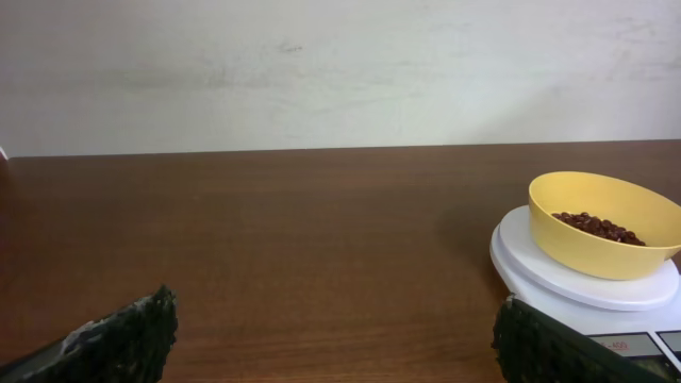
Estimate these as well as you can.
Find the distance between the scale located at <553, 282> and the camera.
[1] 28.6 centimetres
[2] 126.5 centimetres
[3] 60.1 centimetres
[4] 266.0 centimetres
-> 1
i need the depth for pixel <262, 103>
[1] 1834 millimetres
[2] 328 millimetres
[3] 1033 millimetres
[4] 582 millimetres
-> 4
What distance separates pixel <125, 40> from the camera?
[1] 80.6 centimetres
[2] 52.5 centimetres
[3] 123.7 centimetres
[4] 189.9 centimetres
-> 2
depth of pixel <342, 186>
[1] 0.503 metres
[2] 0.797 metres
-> 1
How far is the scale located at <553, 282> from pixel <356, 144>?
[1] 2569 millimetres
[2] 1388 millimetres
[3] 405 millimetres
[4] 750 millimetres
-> 3
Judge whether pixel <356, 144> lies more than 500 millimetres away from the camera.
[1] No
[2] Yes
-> 2
